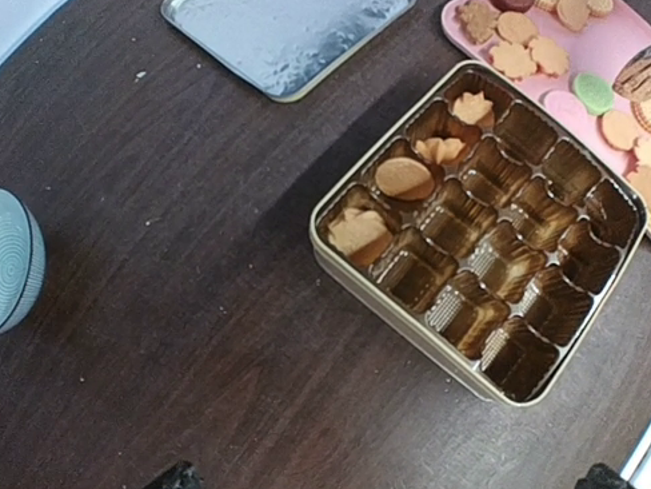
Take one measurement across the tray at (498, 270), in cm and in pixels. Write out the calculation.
Real size ≈ 18.2 cm
Edge pixels: (377, 143), (592, 321)
Apparent size = √((592 − 377)² + (321 − 143)²) = 279 px
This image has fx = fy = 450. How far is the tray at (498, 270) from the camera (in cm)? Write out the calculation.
Distance from the camera = focal length × real size / apparent size = 450 × 18.2 / 279 = 29.4 cm
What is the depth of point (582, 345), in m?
0.324
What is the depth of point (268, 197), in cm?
32.2
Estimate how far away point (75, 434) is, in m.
0.268
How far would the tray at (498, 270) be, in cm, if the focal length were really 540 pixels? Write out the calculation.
Distance from the camera = focal length × real size / apparent size = 540 × 18.2 / 279 = 35.2 cm
